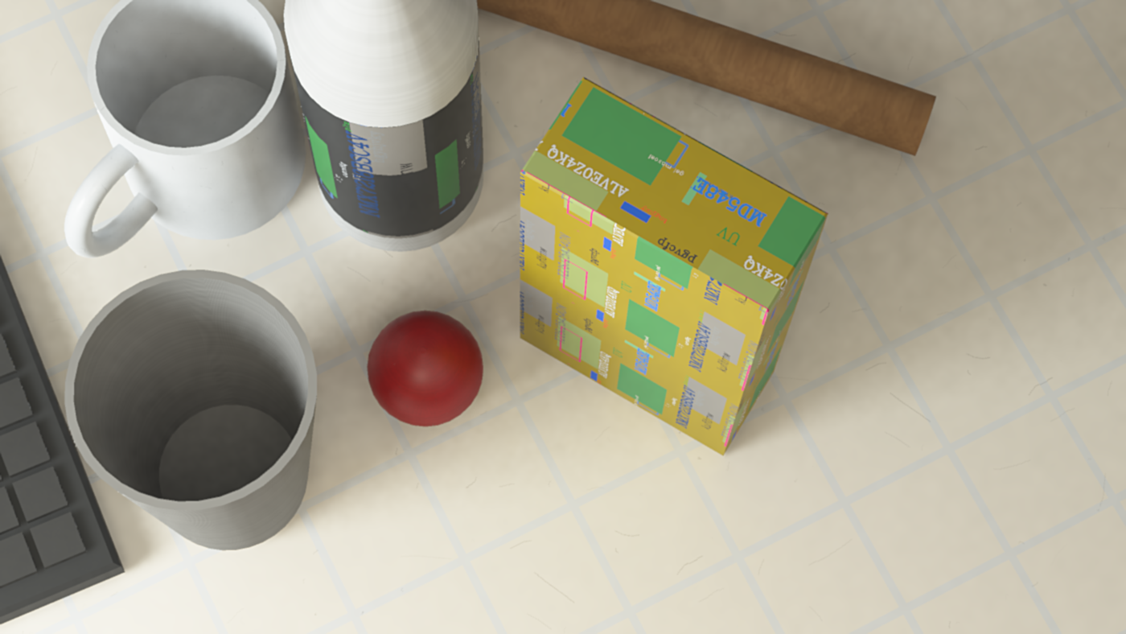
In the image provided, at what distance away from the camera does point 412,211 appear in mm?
888

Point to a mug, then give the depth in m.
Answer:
(186,102), 0.942 m

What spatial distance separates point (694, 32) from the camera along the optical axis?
3.058 ft

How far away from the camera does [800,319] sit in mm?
922

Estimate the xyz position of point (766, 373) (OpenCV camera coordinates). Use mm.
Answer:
(76, 21, 879)

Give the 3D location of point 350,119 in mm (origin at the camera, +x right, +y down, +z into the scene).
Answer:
(-73, -68, 808)

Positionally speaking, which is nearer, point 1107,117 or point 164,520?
point 164,520

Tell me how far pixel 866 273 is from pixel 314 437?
0.225 metres

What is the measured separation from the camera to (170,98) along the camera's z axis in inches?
37.10

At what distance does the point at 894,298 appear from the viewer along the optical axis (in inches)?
36.42

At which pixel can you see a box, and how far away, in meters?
(659, 264), 0.757 meters

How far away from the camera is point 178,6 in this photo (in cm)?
88.5

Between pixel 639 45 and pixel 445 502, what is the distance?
0.197 metres

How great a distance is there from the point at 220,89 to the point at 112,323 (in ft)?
0.554

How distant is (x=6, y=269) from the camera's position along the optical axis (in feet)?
3.026

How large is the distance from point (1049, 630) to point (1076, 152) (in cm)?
19.5

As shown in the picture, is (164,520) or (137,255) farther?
(137,255)

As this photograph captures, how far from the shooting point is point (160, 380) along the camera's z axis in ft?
2.824
